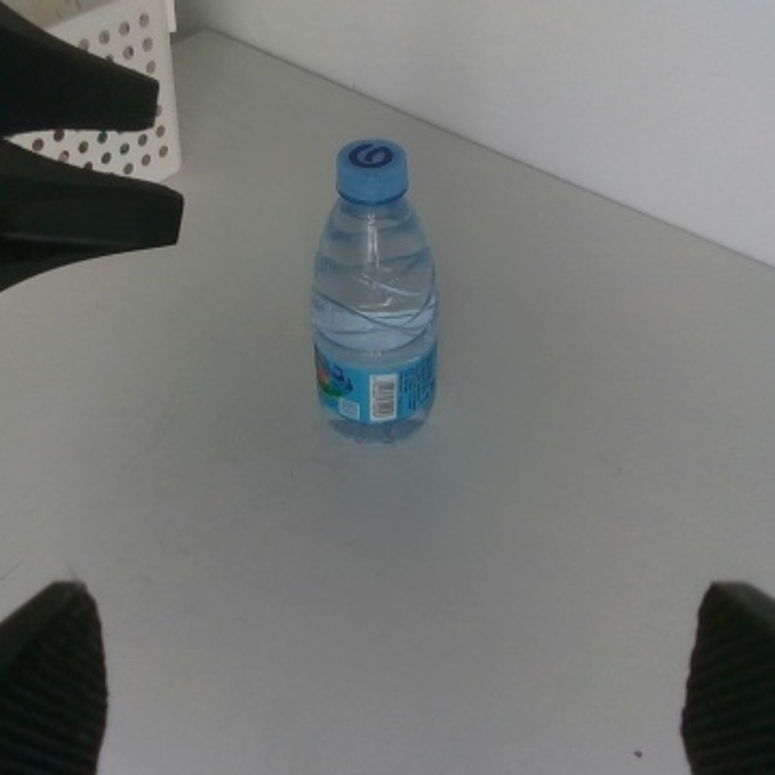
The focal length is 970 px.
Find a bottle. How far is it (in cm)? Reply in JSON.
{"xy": [375, 300], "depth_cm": 44.5}
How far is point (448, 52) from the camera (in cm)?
70.4
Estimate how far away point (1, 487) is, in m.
0.515
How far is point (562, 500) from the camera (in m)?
0.504
